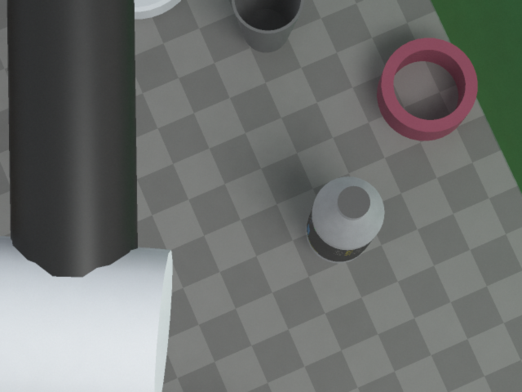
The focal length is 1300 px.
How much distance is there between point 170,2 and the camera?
4.602 feet

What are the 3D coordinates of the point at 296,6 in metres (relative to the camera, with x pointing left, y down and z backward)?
(-0.037, -0.195, -1.346)

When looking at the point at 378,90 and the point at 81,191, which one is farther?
the point at 378,90

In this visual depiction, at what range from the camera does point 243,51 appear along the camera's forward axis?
55.98 inches

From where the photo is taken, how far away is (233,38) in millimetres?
1424

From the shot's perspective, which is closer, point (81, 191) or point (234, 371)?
point (81, 191)

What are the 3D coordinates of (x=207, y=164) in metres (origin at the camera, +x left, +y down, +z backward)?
(0.058, -0.034, -1.402)

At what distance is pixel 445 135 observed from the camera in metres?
1.404

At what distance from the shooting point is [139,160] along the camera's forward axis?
4.600 feet

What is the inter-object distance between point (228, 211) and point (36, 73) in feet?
2.029

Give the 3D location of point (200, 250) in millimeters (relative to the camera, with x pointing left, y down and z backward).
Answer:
(65, 58, -1388)

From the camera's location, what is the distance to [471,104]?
1.366 m

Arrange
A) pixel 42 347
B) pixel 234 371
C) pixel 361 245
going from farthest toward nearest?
pixel 234 371 > pixel 361 245 > pixel 42 347

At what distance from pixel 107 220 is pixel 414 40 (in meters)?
0.659

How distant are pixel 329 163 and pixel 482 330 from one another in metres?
0.240

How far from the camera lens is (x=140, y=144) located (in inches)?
55.31

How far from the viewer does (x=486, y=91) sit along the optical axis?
2063mm

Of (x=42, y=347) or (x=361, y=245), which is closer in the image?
(x=42, y=347)

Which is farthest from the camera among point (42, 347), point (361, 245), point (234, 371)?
point (234, 371)

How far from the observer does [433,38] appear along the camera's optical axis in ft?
4.517

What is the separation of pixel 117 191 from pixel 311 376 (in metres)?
0.613

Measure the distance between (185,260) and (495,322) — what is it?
0.335m

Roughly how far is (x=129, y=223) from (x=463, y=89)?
0.655 metres
